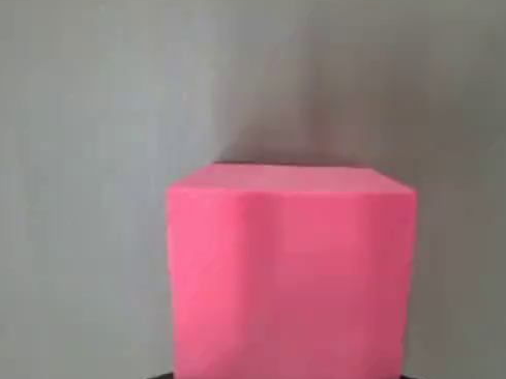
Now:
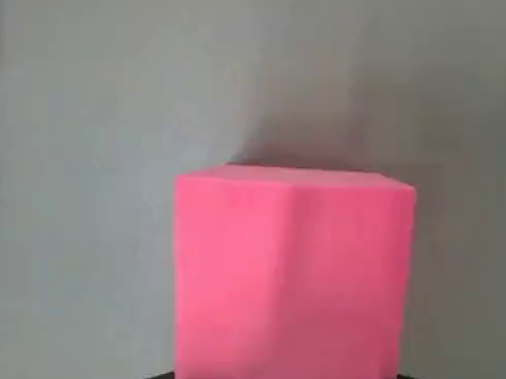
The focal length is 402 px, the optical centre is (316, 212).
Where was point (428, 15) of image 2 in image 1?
out of view
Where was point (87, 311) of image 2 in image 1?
[79, 54]
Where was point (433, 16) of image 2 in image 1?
out of view
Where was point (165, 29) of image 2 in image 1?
out of view
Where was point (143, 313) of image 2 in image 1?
[144, 48]
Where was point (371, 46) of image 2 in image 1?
out of view
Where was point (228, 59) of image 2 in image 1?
out of view
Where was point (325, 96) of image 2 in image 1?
out of view
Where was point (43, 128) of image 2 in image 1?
out of view
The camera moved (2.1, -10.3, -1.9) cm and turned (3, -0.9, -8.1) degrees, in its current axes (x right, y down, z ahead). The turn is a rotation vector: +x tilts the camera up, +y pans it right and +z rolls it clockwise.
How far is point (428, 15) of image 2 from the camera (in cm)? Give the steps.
In image 1: out of view, so can't triangulate
Depth ≈ 15.4 cm
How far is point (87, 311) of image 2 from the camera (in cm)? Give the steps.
In image 1: (79, 54)
Lens distortion: small
Corrected for the turn = (79, 54) rotated by (-3, 0.9, 8.1) degrees = (115, 49)
Shift in y = 49 - 311 = -262 px
Pixels from centre = 49 - 212 = -163 px
Depth = (focal length * move down - pixels from centre * move ahead) / shift = (402 * (-10.3) - (-163) * (-1.9)) / (-262) = (-4140.6 - 309.7) / (-262) = -4450.3 / (-262) = 17.0 cm
